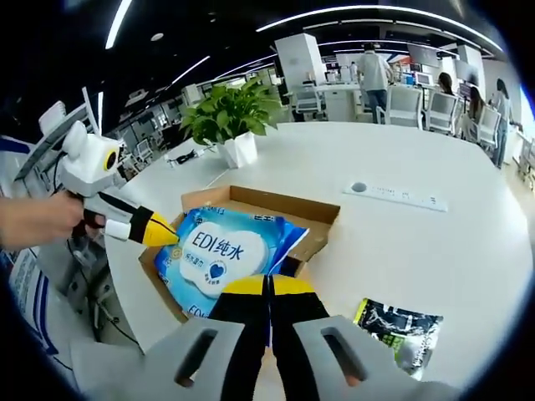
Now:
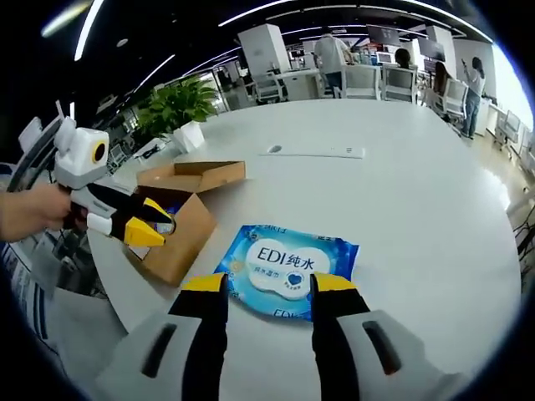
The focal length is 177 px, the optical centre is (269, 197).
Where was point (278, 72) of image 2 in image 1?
[314, 84]
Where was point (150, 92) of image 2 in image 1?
[181, 91]
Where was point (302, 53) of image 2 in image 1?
[336, 66]
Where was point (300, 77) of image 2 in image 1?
[340, 92]
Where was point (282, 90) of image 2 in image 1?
[321, 104]
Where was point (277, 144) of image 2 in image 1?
[357, 179]
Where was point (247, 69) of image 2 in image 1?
[283, 78]
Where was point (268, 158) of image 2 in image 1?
[355, 199]
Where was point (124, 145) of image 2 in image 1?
[151, 141]
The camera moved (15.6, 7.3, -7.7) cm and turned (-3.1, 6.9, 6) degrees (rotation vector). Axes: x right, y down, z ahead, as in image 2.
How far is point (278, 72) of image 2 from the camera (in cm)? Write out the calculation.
In image 1: (314, 84)
Lens distortion: too large to triangulate
Depth ≈ 430.5 cm
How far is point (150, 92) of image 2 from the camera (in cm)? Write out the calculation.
In image 1: (181, 91)
Lens distortion: too large to triangulate
Depth ≈ 448.4 cm
